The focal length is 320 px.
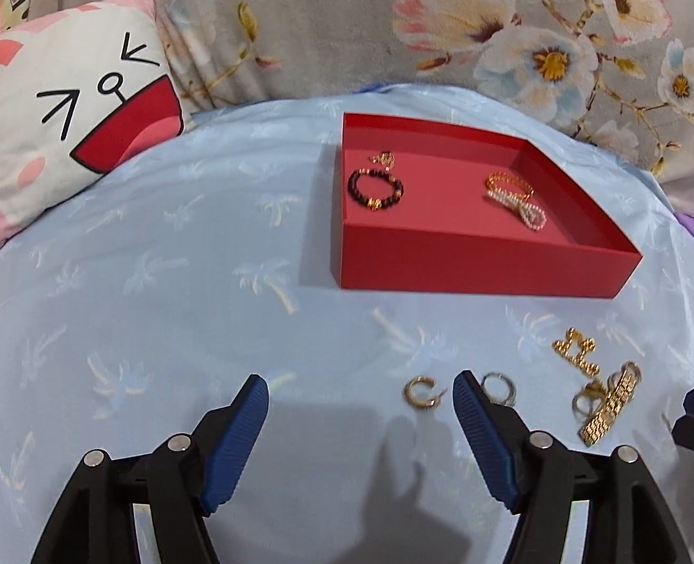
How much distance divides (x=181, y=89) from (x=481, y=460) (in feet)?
2.092

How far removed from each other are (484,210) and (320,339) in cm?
21.2

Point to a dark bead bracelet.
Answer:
[375,189]

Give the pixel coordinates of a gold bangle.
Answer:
[509,184]

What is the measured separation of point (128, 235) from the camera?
0.761ft

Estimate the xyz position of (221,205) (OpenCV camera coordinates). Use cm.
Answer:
(-11.2, -6.8, 26.9)

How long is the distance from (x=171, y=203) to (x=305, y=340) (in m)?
0.206

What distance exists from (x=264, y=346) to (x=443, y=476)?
110 millimetres

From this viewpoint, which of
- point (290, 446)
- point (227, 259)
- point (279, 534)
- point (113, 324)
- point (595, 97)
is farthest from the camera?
point (595, 97)

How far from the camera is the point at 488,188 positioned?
12.64 inches

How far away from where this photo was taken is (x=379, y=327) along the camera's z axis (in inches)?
7.08

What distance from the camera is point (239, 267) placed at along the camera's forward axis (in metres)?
0.210

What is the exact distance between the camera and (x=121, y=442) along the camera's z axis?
0.113 m

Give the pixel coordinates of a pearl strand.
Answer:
(519,208)

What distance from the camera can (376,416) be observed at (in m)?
0.140

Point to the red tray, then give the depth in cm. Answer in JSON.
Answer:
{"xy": [485, 265], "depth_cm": 18.4}

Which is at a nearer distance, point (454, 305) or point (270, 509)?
point (270, 509)

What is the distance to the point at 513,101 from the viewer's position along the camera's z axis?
42.5 cm

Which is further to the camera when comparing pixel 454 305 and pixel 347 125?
pixel 347 125

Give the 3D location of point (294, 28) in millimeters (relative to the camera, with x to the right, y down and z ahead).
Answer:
(-82, -377, 368)

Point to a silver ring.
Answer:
(498, 384)

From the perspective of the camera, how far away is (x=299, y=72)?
42.9cm

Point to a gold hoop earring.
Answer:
(419, 394)
